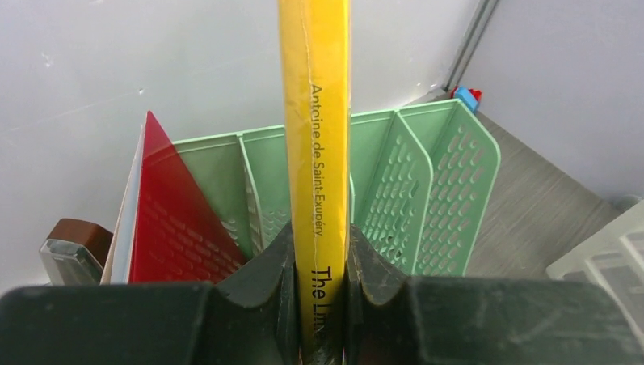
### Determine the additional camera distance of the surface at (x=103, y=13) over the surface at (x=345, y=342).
Approx. 22.3 cm

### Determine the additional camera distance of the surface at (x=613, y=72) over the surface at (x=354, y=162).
Approx. 22.5 cm

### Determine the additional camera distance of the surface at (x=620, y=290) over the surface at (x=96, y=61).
Approx. 12.1 cm

